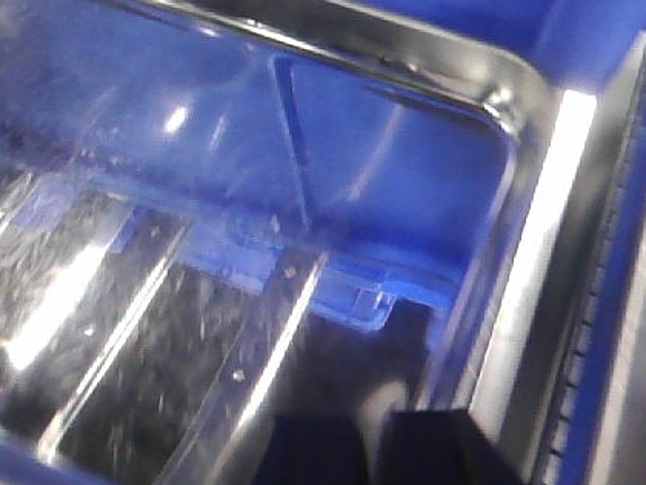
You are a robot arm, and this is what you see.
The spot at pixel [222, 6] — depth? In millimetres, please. 295 mm
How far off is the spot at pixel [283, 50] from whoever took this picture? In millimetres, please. 292 mm
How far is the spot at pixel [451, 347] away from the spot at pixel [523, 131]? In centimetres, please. 8.7 cm
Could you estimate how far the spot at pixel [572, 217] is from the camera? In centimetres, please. 25.4 cm
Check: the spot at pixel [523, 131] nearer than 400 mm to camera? yes
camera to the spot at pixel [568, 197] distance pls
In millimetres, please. 259 mm
